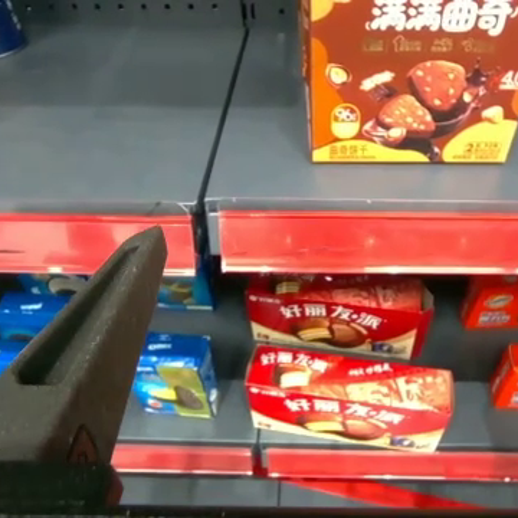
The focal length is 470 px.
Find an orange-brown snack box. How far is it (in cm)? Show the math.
Pixel: (328, 396)
Endpoints: (246, 385), (450, 413)
Span in the image = √((450 - 246)² + (413 - 385)²) = 206 px
True span ≈ 23.2 cm
Depth = focal length · true span / span in the image = 470 · 23.2 / 206 = 52.9 cm
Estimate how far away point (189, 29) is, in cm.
50.0
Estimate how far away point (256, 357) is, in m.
0.563
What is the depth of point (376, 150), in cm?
31.9
